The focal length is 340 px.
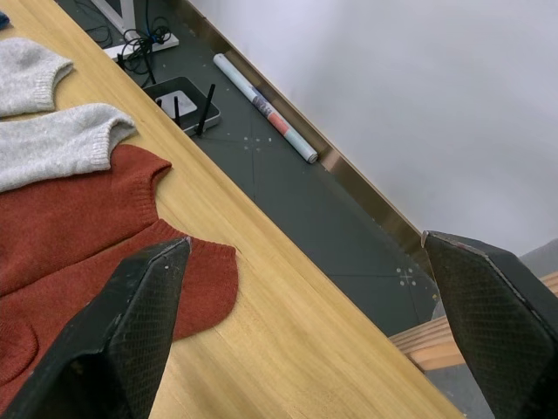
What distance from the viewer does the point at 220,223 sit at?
31.6 centimetres

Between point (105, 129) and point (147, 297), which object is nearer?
point (147, 297)

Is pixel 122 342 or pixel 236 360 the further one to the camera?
pixel 236 360

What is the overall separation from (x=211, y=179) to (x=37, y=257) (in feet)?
0.519

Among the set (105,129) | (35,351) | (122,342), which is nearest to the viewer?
(122,342)

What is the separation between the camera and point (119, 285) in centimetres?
6.9

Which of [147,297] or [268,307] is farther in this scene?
[268,307]

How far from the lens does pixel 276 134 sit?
52.12 inches

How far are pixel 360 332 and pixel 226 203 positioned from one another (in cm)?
17.0

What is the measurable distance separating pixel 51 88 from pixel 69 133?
2.85 inches

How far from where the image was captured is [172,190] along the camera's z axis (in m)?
0.320

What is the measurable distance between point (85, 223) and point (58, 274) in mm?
46

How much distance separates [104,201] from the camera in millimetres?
289

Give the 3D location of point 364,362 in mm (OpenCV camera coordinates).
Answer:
(71, 131, 287)

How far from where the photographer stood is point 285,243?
32.4 centimetres

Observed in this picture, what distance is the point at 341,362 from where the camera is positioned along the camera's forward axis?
0.282 meters

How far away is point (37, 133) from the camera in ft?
1.038

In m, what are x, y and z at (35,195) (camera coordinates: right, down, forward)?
(-0.202, -0.010, 0.278)

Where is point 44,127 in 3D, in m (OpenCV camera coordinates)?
(-0.226, -0.077, 0.323)

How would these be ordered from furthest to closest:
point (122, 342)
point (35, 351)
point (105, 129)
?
1. point (105, 129)
2. point (35, 351)
3. point (122, 342)

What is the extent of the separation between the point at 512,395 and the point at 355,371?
237mm

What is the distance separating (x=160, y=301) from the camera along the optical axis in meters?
0.080

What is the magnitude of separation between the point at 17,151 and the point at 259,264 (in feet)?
0.775
